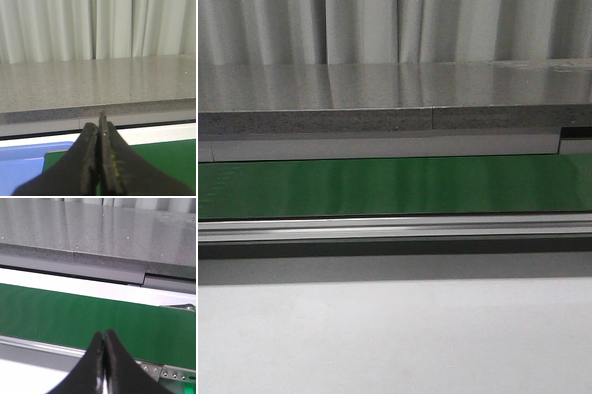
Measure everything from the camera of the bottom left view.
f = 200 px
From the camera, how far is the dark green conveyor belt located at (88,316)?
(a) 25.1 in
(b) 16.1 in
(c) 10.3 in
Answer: (b) 16.1 in
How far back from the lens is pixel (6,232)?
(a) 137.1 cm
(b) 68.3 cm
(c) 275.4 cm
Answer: (b) 68.3 cm
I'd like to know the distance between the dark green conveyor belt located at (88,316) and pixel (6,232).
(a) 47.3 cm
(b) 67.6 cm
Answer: (a) 47.3 cm
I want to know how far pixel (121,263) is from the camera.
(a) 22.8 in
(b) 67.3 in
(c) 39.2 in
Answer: (a) 22.8 in
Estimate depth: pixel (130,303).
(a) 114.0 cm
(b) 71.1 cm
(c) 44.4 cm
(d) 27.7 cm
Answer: (c) 44.4 cm
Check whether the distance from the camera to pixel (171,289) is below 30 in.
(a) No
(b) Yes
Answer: (b) Yes
